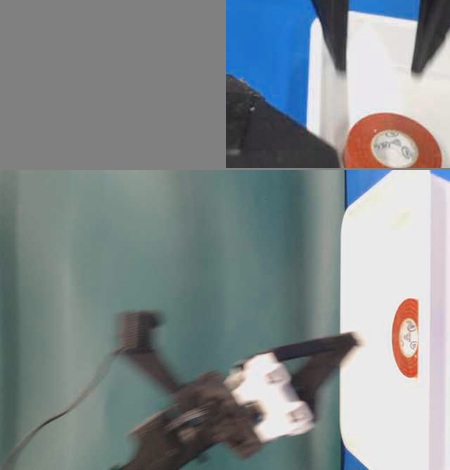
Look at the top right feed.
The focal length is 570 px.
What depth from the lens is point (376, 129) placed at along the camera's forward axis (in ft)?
1.286

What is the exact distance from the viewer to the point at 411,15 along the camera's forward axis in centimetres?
53.0

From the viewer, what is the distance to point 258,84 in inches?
17.53

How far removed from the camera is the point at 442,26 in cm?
29.5

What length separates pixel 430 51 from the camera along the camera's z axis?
0.993 feet
